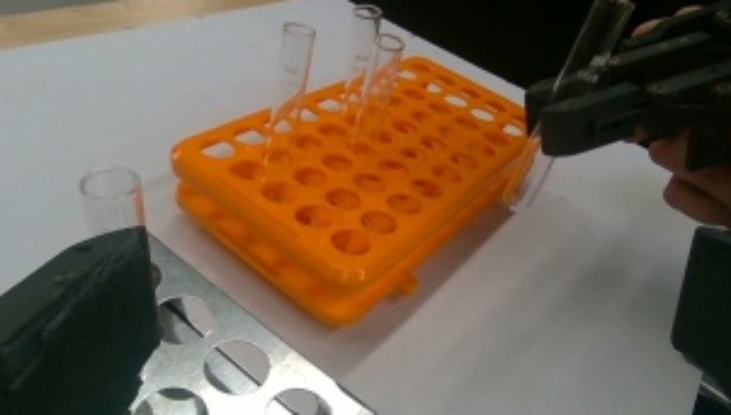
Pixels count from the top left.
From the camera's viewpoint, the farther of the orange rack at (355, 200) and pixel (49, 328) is the orange rack at (355, 200).
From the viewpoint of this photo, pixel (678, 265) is 36.6 cm away.
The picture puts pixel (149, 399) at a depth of 13.6 cm.
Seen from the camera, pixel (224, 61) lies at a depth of 45.6 cm.
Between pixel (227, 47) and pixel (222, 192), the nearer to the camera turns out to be pixel (222, 192).
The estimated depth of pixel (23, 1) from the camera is 185.4 cm.
